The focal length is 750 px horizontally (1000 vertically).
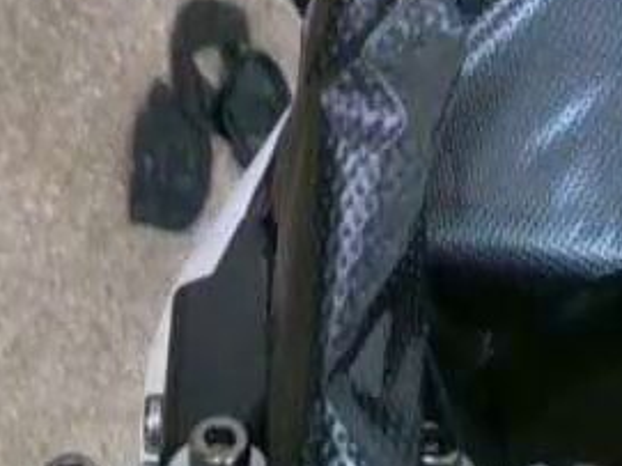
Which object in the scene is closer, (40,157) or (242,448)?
(242,448)

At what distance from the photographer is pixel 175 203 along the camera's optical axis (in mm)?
435

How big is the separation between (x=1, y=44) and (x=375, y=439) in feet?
1.04

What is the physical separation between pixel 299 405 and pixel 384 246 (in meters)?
0.02

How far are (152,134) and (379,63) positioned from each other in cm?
34.4

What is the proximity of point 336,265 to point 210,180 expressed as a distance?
1.224 feet

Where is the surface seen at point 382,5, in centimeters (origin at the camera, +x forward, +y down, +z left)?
(9.2, -2.0, -0.8)

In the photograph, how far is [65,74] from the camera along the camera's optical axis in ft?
1.23

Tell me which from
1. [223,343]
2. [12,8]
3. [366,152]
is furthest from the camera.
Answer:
[12,8]

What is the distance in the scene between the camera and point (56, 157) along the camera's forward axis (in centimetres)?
37.4

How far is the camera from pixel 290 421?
0.293ft

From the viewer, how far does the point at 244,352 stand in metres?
0.11

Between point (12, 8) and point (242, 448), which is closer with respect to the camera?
point (242, 448)

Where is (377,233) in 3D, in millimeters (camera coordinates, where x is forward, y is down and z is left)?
(89, 0, -8)

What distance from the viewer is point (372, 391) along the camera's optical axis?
3.47 inches

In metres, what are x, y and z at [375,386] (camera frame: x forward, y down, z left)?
(0.088, 0.014, -0.007)

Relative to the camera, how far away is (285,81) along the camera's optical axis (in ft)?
1.62

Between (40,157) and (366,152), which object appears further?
(40,157)

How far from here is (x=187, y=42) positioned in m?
0.44

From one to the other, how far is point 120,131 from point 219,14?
90 millimetres

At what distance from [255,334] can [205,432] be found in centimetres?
2.2

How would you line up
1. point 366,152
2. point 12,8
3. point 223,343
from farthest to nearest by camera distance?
point 12,8, point 223,343, point 366,152

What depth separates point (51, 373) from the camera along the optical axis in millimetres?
378
